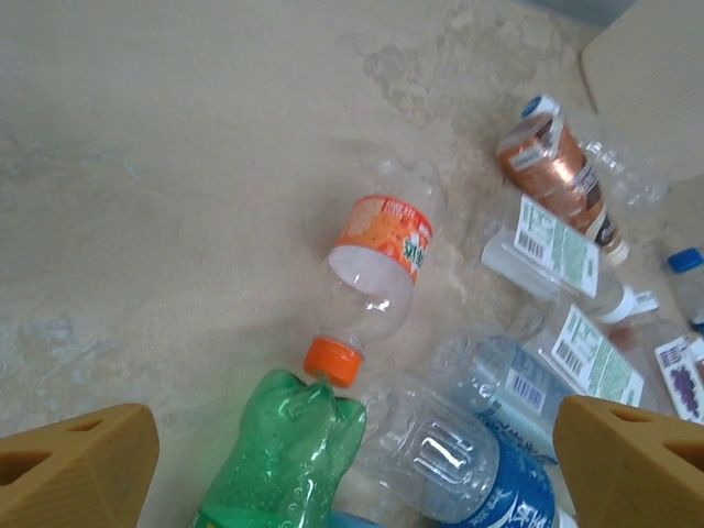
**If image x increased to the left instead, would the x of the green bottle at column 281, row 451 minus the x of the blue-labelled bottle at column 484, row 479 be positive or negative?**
positive

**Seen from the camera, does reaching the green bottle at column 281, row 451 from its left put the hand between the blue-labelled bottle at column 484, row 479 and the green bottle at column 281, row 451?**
no

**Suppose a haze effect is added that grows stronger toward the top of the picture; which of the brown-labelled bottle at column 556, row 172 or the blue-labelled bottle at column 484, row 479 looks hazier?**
the brown-labelled bottle

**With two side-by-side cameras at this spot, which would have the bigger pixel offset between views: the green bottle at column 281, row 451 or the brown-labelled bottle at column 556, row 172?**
the green bottle

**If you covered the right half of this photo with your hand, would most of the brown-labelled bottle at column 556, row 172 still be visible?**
no

